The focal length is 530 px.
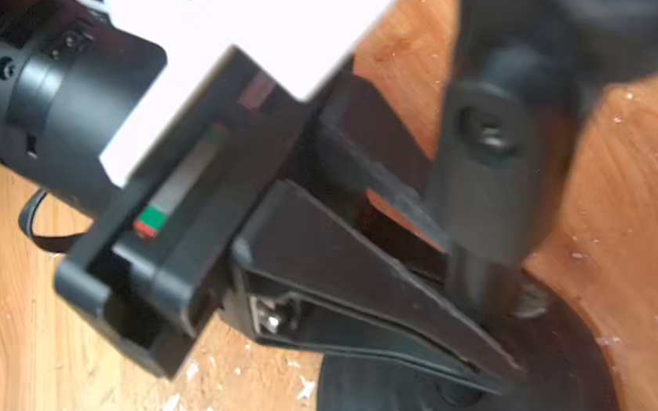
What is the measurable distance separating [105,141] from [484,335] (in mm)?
106

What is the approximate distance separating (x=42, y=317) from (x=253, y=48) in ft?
0.816

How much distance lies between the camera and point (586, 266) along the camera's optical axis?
229 millimetres

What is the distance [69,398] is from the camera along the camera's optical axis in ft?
0.815

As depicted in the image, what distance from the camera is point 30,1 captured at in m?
0.149

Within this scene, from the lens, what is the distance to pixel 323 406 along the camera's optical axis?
21.3 cm

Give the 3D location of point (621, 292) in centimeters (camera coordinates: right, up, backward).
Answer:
(12.6, -3.4, -22.0)

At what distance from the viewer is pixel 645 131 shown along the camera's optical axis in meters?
0.259

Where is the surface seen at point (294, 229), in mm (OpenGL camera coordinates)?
(-7, -5, -121)

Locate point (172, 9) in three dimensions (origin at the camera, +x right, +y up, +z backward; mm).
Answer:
(-24, 28, -81)

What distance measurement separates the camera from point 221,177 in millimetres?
123

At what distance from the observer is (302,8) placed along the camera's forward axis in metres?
0.069

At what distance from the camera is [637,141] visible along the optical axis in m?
0.257

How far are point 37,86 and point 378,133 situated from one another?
0.090 meters

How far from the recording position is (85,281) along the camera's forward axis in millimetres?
113

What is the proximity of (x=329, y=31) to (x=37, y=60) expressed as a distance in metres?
0.105
